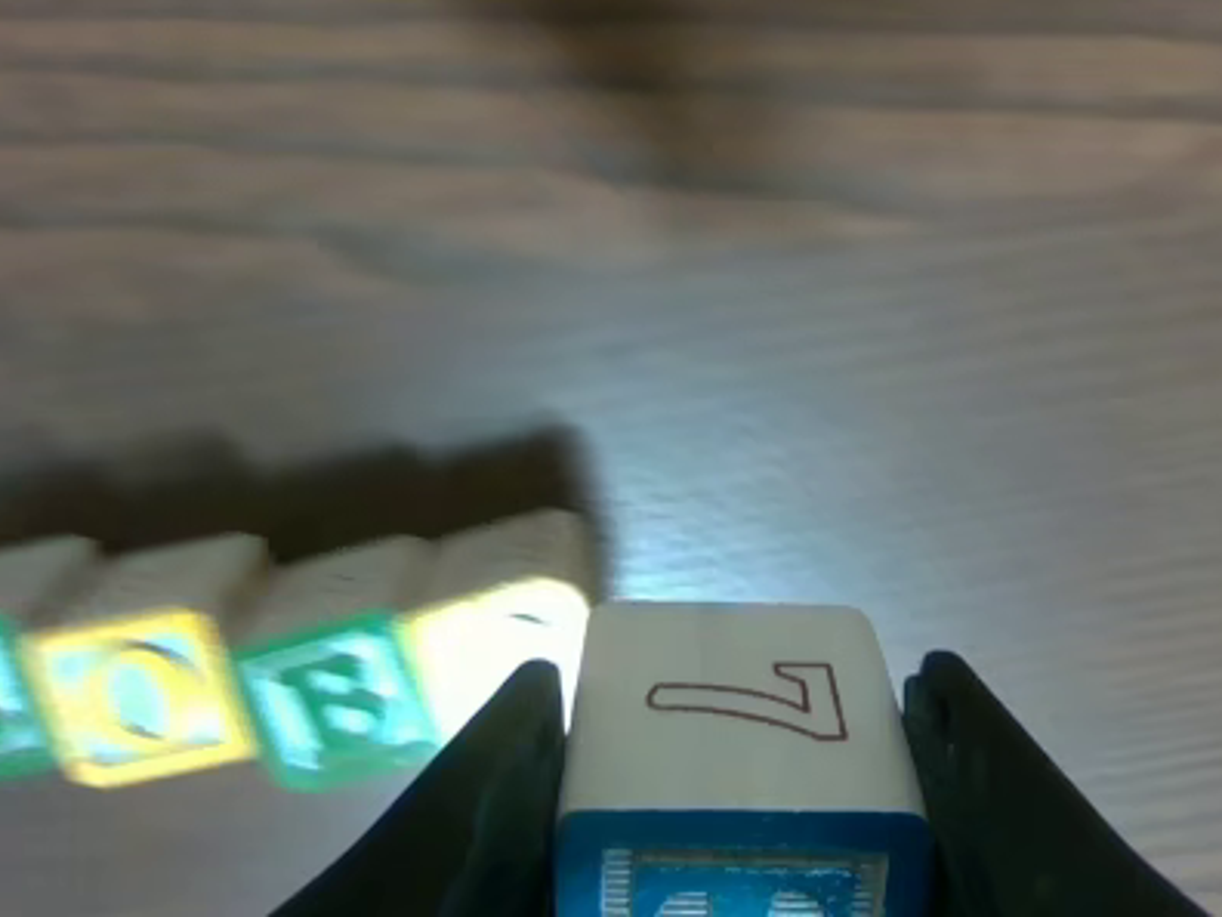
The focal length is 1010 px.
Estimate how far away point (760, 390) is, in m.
0.198
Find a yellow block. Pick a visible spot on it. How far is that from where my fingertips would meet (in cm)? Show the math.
Where the fingertips would meet: pixel (710, 718), depth ≈ 9.5 cm
Yellow block: pixel (134, 674), depth ≈ 16.7 cm
Ahead = object depth - fingertip depth = 16.7 - 9.5 = 7.2 cm
Right of the fingertips ≈ -9.8 cm
Down from the fingertips ≈ 1.9 cm
Total distance = sqrt(ahead^2 + right^2 + down^2) = sqrt(7.2^2 + (-9.8)^2 + 1.9^2) = 12.3 cm
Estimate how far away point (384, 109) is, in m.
0.178
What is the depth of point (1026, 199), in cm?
19.4
